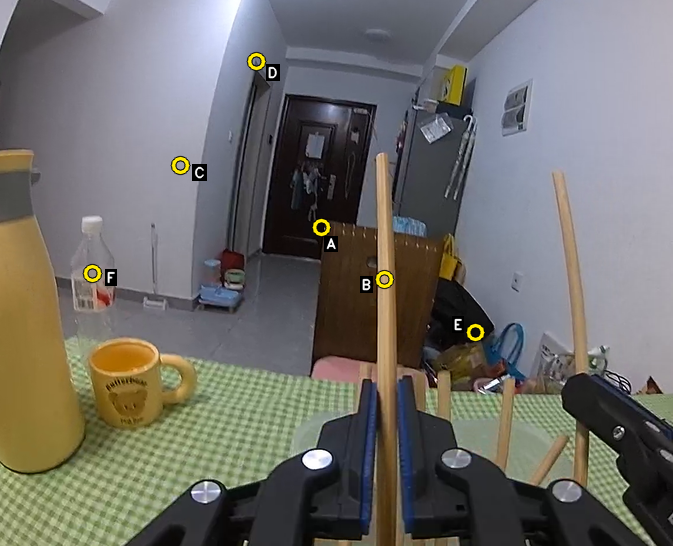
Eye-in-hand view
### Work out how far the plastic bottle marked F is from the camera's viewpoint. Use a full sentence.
Seen from the camera, the plastic bottle marked F lies at a depth of 0.41 metres.

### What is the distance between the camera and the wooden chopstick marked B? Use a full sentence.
From the lens, the wooden chopstick marked B is about 0.14 metres away.

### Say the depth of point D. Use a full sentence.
In camera coordinates, point D has a depth of 2.91 metres.

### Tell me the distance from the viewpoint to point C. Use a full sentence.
Point C has a depth from the camera of 2.35 metres.

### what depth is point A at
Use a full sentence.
Point A is at a depth of 4.65 metres.

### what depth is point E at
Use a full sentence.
Along the camera's viewing axis, point E is 1.76 metres out.

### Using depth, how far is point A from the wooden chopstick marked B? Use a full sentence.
Between point A and the wooden chopstick marked B, the distance is 4.56 metres.

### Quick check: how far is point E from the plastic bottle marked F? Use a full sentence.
Taking depth into account, point E and the plastic bottle marked F are 1.74 metres apart.

